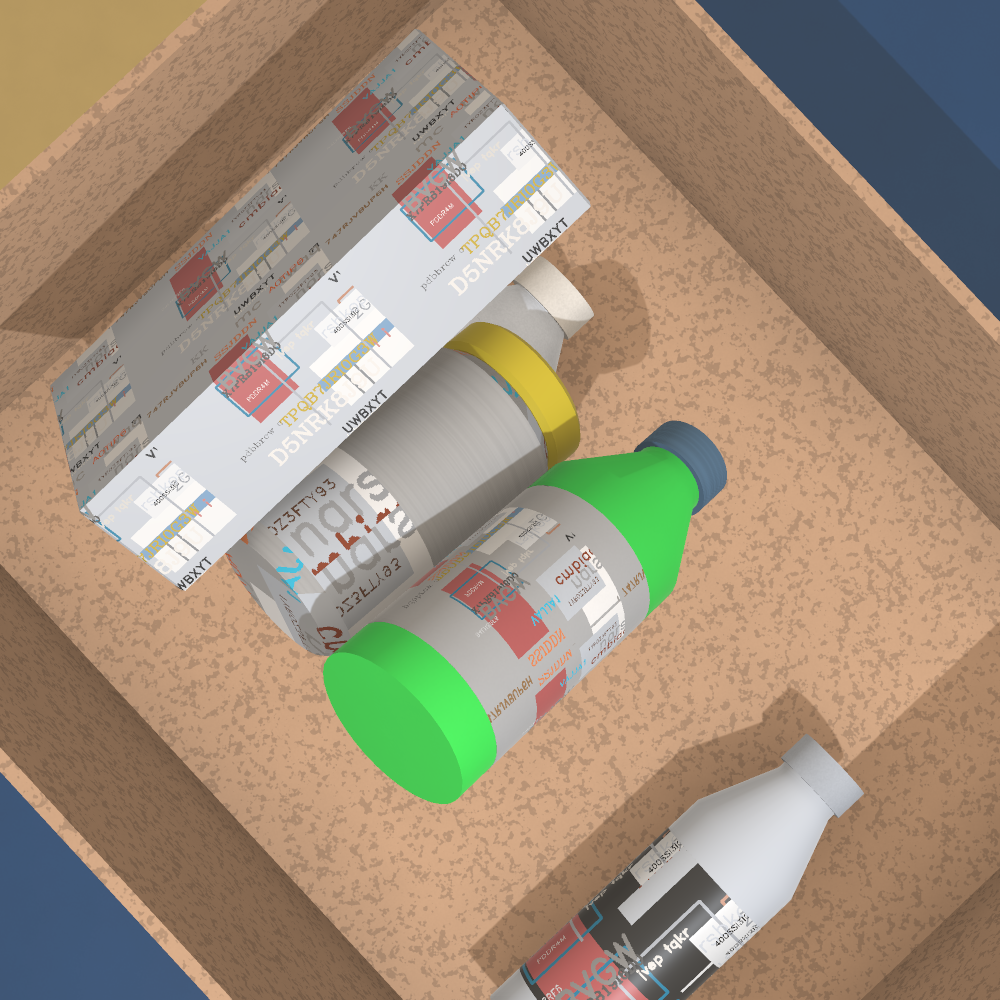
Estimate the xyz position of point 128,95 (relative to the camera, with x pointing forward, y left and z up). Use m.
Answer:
(0.504, 0.108, 0.118)

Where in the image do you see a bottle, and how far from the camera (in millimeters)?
(521, 612), 505 millimeters

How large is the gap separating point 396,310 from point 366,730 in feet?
0.415

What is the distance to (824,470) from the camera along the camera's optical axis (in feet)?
2.187

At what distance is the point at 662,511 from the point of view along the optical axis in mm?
540

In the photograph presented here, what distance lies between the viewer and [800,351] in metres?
0.668

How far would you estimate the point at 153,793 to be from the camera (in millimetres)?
593

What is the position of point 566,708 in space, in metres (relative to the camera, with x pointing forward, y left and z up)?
(0.664, -0.026, -0.080)

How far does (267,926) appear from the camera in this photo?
0.583 meters

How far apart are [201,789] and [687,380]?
0.797 feet

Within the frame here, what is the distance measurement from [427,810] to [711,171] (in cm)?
26.2

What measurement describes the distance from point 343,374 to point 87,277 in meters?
0.152

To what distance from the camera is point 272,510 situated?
1.729 feet

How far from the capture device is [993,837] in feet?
2.172

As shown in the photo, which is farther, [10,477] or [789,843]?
[10,477]

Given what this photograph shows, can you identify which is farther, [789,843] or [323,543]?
[789,843]

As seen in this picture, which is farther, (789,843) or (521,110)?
(521,110)

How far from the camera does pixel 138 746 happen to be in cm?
62.5
